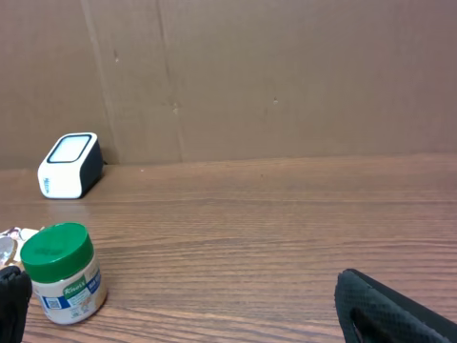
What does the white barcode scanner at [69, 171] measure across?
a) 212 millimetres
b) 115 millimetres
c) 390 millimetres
b
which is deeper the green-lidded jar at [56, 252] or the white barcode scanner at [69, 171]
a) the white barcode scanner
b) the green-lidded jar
a
